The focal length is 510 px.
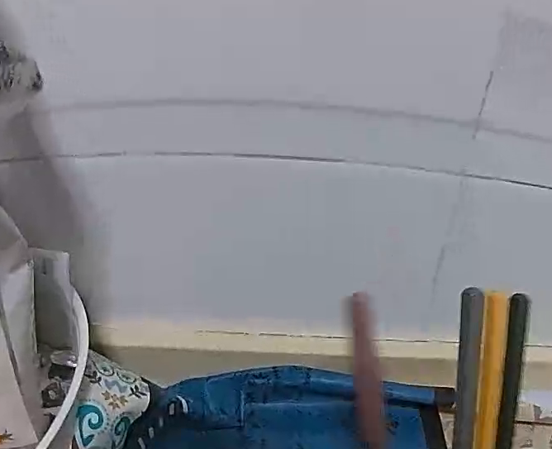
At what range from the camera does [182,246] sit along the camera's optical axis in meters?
0.308

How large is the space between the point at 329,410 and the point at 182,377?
10.6 cm

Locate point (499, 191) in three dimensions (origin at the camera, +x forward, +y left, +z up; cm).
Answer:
(27.2, -12.6, 2.3)

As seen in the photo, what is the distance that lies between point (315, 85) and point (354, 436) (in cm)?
22.3

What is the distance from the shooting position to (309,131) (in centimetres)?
26.5

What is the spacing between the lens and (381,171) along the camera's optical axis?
274 millimetres

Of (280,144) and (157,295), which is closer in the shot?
(280,144)

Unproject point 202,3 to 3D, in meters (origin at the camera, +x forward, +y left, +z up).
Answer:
(0.234, 0.041, 0.109)

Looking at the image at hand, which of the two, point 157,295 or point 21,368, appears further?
point 157,295

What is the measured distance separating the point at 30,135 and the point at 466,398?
267 millimetres

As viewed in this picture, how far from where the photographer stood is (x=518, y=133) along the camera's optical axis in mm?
253

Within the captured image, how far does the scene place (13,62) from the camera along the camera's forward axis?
24.9 centimetres

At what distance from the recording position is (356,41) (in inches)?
9.38

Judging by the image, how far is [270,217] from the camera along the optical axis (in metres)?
0.294

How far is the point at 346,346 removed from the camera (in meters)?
0.333

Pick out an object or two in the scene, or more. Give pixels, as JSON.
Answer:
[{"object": "blurred maroon chopstick", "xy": [367, 378]}]

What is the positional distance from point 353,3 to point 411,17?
2.8cm

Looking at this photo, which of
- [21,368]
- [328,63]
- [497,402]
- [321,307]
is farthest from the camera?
[321,307]
